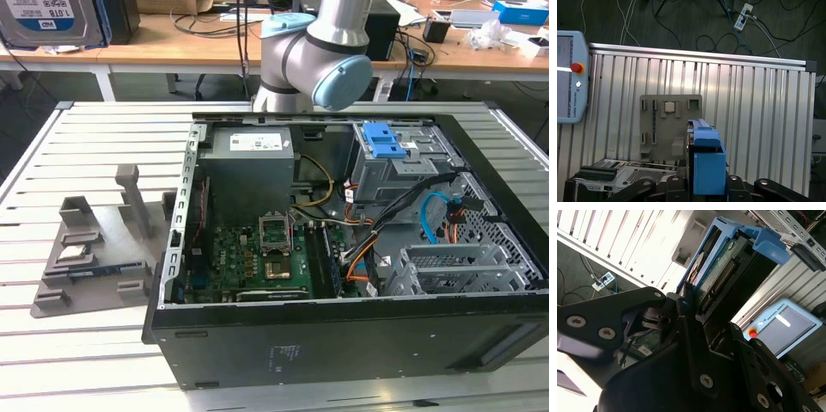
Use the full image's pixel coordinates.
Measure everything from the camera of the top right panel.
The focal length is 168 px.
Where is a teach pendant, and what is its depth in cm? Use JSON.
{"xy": [569, 80], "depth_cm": 52.8}
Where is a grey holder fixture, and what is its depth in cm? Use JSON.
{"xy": [664, 126], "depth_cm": 55.5}
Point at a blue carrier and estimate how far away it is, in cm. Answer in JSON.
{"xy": [707, 162], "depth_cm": 10.9}
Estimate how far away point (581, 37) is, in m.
0.530
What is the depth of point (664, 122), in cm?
55.5
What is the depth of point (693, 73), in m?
0.573
